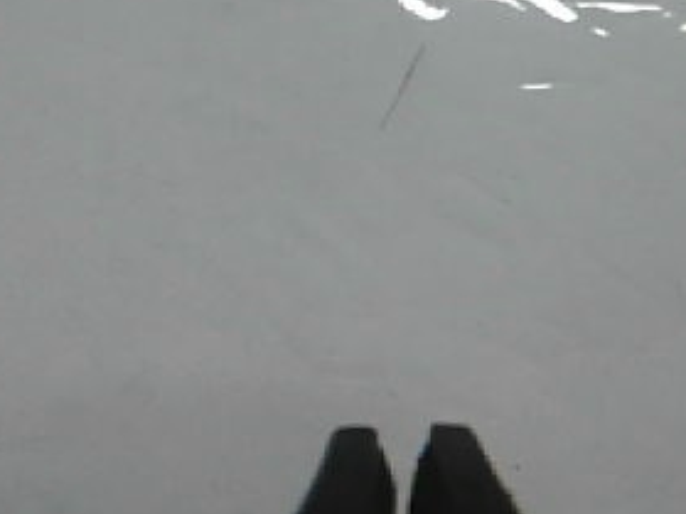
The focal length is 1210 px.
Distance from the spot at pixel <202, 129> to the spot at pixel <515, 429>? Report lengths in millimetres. 72 millimetres
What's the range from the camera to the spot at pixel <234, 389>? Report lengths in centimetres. 19.6 centimetres
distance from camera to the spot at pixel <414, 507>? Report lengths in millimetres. 101 millimetres
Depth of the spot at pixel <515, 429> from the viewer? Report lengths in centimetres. 19.1 centimetres
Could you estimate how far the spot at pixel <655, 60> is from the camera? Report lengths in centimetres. 20.5 centimetres
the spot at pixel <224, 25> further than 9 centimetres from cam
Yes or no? yes
